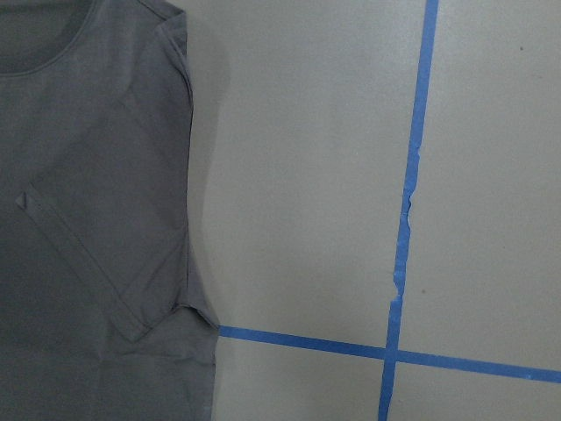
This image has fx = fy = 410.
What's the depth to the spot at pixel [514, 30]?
33.3 centimeters

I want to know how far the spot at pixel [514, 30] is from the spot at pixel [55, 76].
40.6 centimeters

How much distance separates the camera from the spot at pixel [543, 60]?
33.1 centimeters

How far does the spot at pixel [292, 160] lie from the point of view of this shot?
35.3 centimeters

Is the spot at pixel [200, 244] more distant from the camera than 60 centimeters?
No

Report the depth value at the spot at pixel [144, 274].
36.4 centimeters

